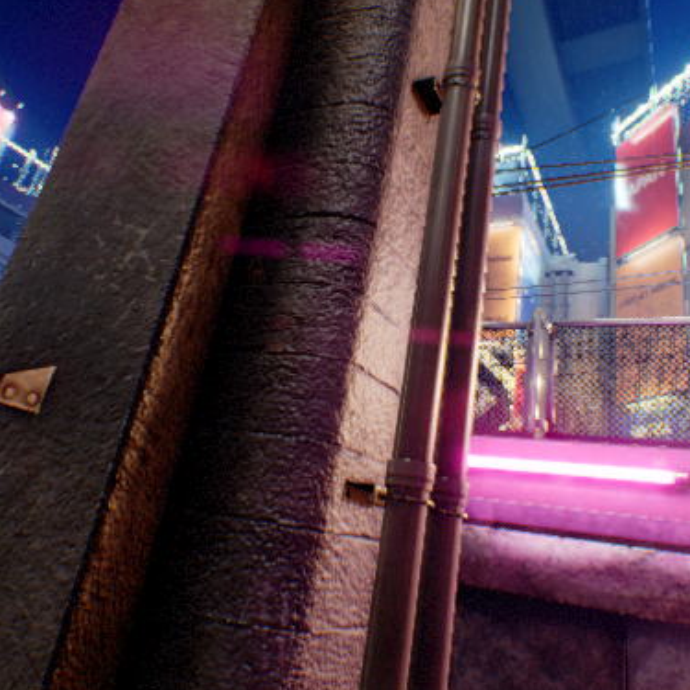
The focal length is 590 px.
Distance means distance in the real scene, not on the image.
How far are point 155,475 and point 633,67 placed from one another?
1405 inches

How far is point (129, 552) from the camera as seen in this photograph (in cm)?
284

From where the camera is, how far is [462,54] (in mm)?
3671

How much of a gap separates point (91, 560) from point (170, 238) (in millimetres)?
1571

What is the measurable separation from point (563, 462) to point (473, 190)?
2.20m

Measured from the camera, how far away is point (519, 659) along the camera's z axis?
4078 mm

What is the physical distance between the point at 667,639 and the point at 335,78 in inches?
161

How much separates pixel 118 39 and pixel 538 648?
5256mm

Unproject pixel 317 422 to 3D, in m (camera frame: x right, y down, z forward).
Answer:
(-0.12, 0.36, 2.89)

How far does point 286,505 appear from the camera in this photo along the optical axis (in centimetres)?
277

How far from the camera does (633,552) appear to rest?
3806 millimetres

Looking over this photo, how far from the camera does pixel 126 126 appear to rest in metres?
3.82

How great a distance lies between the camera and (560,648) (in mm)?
3986

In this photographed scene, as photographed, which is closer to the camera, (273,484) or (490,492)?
(273,484)

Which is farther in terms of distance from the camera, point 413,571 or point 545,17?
point 545,17

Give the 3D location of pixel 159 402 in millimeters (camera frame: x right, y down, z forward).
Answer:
(-897, 263, 2973)

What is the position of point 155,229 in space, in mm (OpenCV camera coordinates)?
(-1028, -650, 3255)

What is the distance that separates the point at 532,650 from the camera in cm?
406

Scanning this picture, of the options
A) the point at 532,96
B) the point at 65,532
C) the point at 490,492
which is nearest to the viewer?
the point at 65,532

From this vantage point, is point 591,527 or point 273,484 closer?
point 273,484

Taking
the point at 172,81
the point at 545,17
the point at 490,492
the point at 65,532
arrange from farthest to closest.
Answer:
the point at 545,17, the point at 490,492, the point at 172,81, the point at 65,532

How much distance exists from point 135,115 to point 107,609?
2880 millimetres

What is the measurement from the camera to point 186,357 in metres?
3.12
